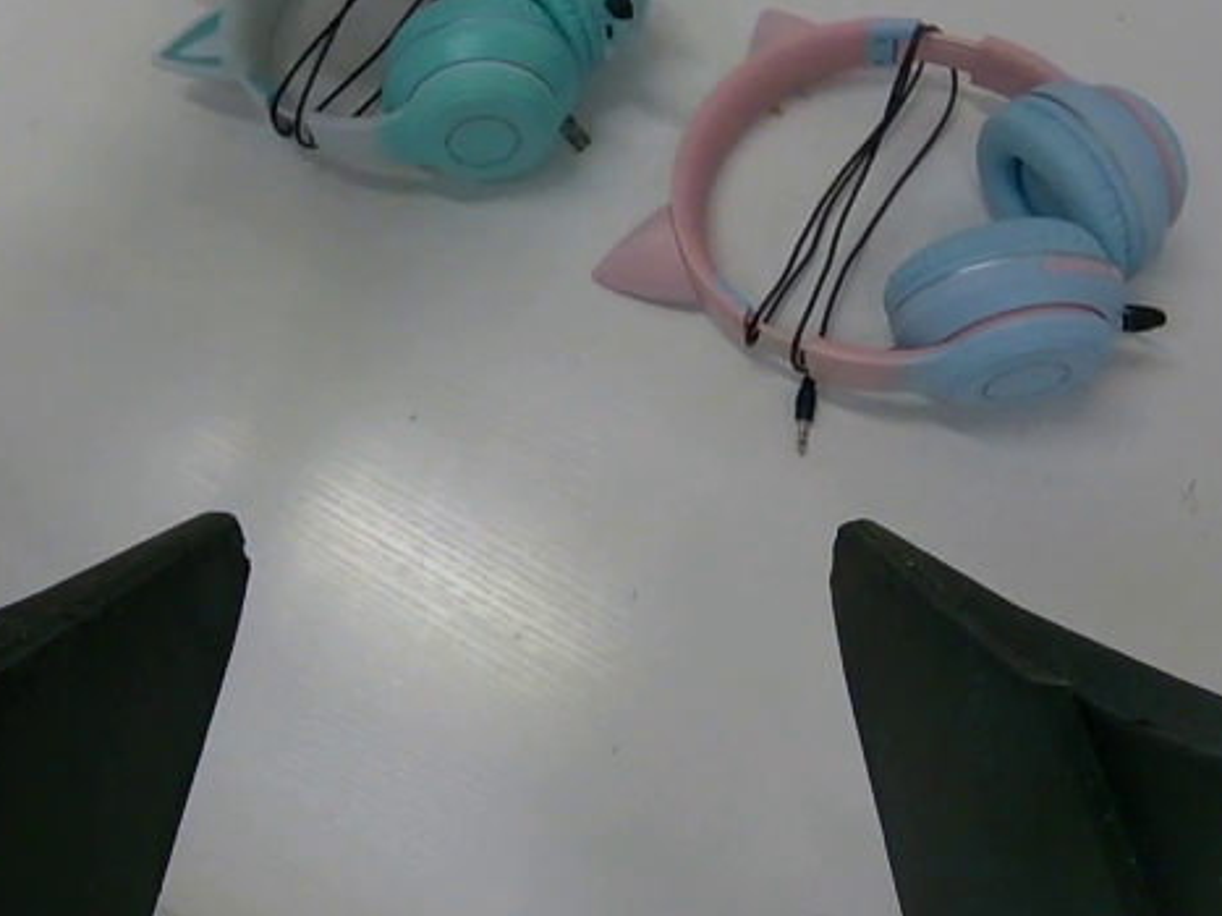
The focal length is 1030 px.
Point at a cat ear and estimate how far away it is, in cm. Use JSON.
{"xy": [645, 270], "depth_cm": 45.9}
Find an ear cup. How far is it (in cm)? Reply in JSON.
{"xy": [482, 74], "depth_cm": 42.6}
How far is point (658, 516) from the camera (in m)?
0.435
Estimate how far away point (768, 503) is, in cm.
43.3
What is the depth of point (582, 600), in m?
0.425
